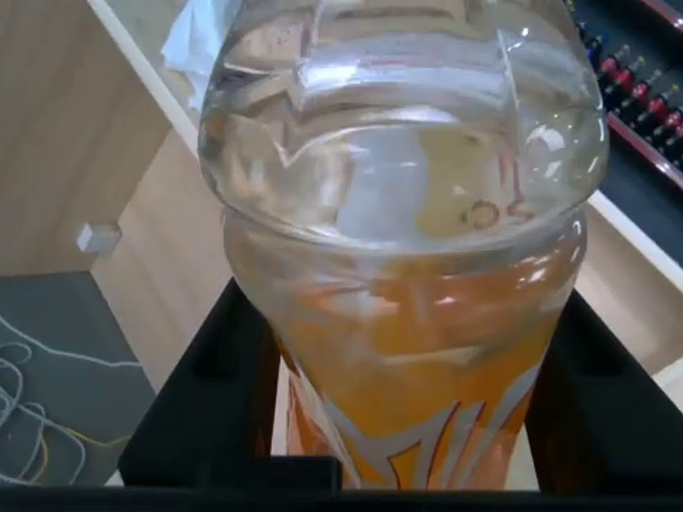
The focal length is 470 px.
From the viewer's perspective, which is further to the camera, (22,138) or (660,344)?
(22,138)

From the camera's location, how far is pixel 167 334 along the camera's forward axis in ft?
4.313

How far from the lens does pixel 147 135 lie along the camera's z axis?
112.6 cm

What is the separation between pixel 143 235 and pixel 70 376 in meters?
0.403

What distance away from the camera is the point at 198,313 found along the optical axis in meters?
1.222

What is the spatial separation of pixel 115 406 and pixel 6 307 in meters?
0.378

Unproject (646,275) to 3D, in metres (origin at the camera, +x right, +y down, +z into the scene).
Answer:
(0.430, 0.027, 0.641)

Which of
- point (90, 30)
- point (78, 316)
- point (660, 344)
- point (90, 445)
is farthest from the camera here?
point (78, 316)

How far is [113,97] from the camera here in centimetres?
100.4

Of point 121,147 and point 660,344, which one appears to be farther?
point 121,147

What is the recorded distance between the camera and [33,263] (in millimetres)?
1221

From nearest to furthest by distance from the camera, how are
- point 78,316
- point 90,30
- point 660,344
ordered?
point 660,344, point 90,30, point 78,316

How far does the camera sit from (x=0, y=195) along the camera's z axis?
1032 mm

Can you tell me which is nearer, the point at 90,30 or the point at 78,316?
the point at 90,30

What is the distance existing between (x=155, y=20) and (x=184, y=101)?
0.676 feet

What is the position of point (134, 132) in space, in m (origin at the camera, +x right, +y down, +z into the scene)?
(-0.483, -0.286, 1.098)

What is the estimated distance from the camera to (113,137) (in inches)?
42.23

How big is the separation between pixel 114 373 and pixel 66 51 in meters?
0.774

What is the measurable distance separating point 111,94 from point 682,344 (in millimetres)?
1109

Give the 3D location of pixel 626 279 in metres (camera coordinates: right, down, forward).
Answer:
(0.410, 0.034, 0.656)

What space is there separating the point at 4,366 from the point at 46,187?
430 mm

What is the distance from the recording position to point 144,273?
4.424 feet

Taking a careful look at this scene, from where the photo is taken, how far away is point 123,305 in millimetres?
1412
